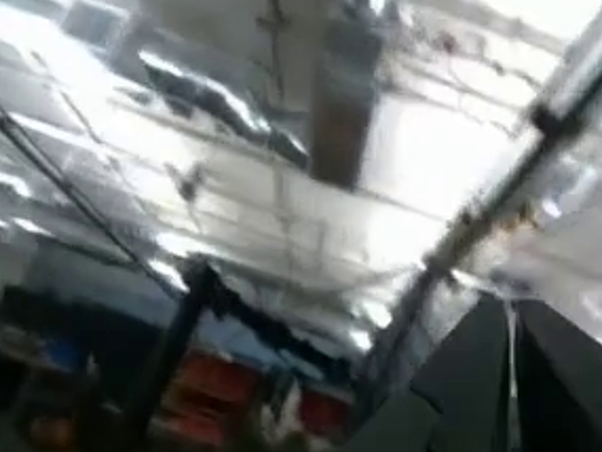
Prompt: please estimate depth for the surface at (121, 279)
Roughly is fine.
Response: 479 cm

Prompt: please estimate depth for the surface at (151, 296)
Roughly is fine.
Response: 478 cm

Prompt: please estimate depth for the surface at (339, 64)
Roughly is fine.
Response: 219 cm

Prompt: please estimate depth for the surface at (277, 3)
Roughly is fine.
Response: 204 cm

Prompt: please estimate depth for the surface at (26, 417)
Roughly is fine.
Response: 455 cm

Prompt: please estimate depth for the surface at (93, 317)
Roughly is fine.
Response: 471 cm

